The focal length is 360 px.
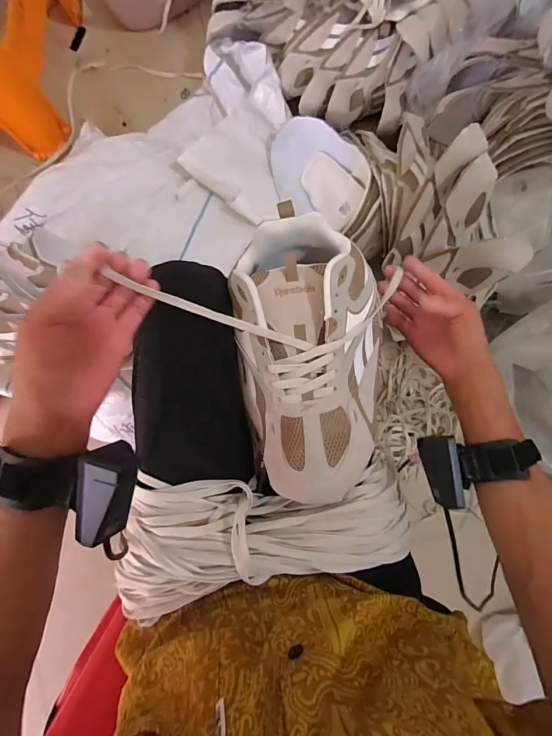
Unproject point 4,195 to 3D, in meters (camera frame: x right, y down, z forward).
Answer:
(-0.579, -0.368, 0.772)

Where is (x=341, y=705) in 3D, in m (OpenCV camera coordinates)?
(0.044, 0.230, 0.246)

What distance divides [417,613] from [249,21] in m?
0.931

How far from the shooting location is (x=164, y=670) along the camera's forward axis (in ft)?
0.971

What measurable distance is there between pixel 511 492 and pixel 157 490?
1.054 feet

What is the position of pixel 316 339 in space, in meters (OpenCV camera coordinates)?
(0.037, -0.027, 0.334)

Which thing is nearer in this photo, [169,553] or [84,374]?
[84,374]

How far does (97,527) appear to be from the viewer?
0.239 m

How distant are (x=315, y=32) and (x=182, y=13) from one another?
0.310 meters

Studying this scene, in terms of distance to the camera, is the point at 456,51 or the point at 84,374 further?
the point at 456,51

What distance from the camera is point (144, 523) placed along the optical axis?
34.8cm

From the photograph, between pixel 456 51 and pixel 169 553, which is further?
pixel 456 51

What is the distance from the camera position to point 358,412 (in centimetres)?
34.2

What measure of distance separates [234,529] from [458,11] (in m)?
0.824

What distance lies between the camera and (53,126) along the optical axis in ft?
2.436

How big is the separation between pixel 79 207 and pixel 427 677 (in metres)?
0.785

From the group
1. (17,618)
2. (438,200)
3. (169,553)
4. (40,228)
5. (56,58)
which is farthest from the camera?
(56,58)

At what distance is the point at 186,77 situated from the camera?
77.2 centimetres

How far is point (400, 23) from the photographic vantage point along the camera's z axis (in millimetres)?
604

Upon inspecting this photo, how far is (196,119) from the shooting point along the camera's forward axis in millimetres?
737

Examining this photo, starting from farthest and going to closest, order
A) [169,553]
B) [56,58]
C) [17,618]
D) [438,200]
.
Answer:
[56,58] → [438,200] → [169,553] → [17,618]

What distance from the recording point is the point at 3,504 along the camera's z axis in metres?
0.226

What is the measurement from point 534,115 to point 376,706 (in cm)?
78.0
